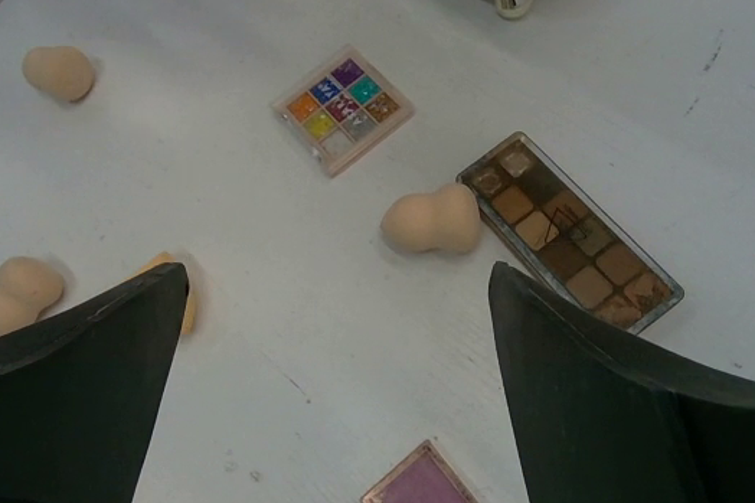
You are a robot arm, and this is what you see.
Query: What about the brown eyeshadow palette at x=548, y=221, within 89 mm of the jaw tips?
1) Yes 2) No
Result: 2)
